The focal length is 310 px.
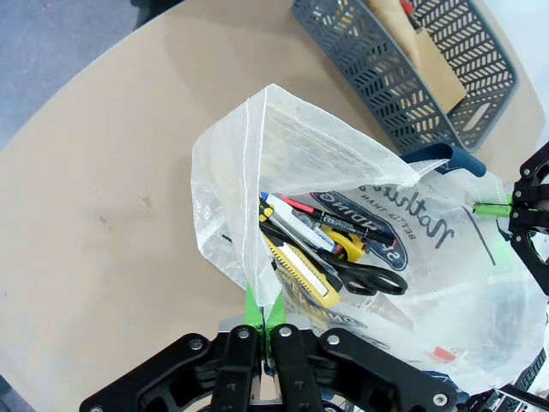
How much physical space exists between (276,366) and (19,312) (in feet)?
1.356

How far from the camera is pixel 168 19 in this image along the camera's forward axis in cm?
33.8

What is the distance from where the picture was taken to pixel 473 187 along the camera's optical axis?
0.211 m

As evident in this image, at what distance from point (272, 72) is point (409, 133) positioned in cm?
19.1

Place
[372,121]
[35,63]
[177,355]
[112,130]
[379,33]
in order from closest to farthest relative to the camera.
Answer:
[177,355], [379,33], [112,130], [372,121], [35,63]

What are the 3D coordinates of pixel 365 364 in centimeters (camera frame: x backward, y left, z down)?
(-8.6, -2.9, 4.8)

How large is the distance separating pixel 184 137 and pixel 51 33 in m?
1.375

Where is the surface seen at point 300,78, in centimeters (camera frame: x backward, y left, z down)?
(-38.3, -3.5, -17.3)

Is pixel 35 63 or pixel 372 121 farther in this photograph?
pixel 35 63

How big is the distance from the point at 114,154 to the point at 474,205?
0.376 m

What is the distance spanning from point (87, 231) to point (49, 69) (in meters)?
1.239

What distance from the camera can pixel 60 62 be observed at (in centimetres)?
104.1

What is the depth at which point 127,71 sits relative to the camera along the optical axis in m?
0.330

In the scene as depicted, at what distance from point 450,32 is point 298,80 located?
0.916 ft

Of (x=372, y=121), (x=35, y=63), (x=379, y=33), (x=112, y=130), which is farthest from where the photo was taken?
(x=35, y=63)

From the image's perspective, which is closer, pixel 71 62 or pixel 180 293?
pixel 180 293

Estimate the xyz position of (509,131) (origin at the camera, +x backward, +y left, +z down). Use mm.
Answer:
(-498, -489, -163)

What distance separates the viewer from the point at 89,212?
1.070 ft

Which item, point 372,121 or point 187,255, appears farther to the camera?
point 372,121

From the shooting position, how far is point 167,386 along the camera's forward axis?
8.2 cm

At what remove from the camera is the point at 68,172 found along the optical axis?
0.318m

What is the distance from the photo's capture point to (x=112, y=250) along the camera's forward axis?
335mm

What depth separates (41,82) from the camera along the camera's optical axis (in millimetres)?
1024
